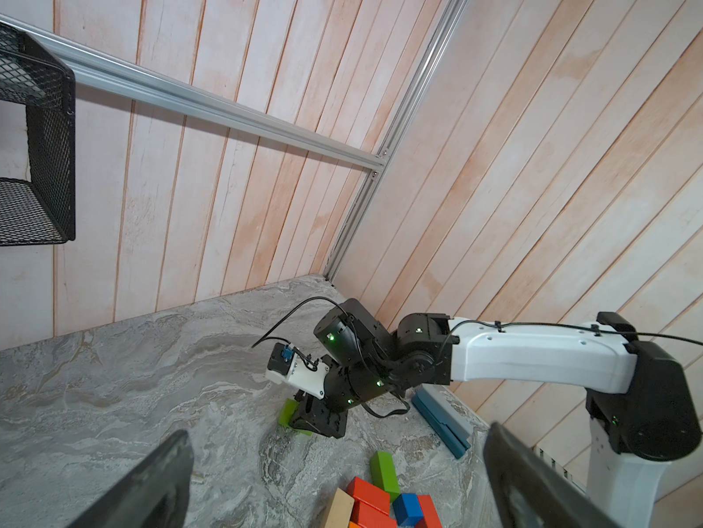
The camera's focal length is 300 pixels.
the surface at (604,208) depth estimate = 662 mm
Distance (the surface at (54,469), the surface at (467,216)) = 865 mm
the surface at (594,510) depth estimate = 62 mm
